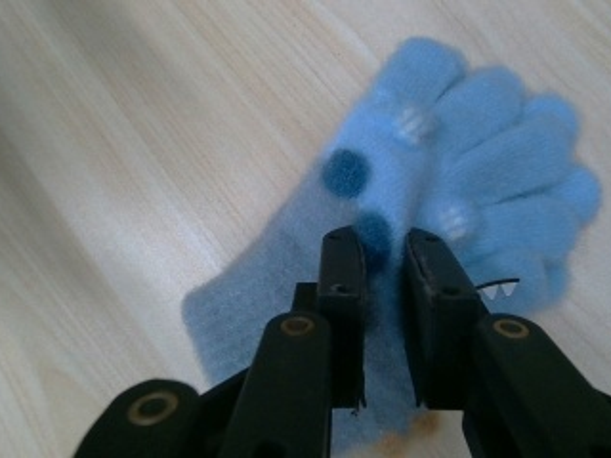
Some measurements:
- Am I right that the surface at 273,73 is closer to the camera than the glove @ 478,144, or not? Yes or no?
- No.
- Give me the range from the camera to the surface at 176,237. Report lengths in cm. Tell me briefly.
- The depth of the surface at 176,237 is 14.9 cm.
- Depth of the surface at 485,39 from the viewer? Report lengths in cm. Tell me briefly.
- The distance from the camera to the surface at 485,39 is 13.6 cm.
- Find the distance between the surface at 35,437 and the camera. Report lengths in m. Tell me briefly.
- The distance from the camera to the surface at 35,437 is 0.151 m.
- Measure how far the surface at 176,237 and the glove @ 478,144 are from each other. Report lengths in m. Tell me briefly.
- The distance separating the surface at 176,237 and the glove @ 478,144 is roughly 0.104 m.
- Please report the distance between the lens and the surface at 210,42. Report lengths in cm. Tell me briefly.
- The estimated depth of the surface at 210,42 from the camera is 15.5 cm.
